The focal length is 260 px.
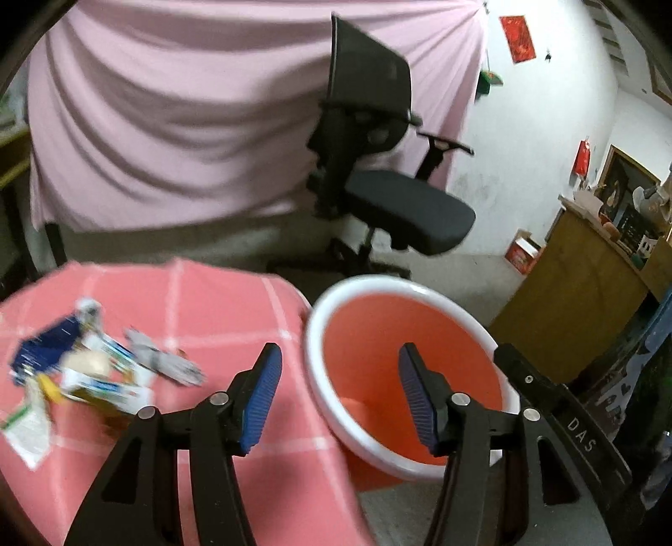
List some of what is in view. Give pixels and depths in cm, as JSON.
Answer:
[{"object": "pink checked tablecloth", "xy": [218, 303], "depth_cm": 24.7}, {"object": "basin", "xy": [313, 370], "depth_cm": 22.6}]

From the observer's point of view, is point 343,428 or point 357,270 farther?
point 357,270

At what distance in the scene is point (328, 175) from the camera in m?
0.531

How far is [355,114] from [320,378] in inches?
18.60

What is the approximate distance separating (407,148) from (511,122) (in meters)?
0.852

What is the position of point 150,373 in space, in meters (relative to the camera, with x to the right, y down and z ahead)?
(-0.161, 0.077, 0.170)

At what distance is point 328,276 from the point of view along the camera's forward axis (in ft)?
3.712

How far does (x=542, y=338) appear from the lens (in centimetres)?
61.8

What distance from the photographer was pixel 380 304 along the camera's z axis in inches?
13.88

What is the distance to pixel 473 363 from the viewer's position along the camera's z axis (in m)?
0.320

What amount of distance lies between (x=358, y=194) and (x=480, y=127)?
3.435ft

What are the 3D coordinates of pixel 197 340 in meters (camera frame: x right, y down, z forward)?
(-0.130, 0.053, 0.210)

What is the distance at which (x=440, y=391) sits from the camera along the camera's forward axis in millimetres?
79

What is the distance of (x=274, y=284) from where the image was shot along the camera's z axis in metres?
0.323

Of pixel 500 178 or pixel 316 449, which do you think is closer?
pixel 316 449

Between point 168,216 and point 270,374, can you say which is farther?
point 168,216

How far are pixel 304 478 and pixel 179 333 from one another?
0.168 m

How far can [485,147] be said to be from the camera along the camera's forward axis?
1.125 m
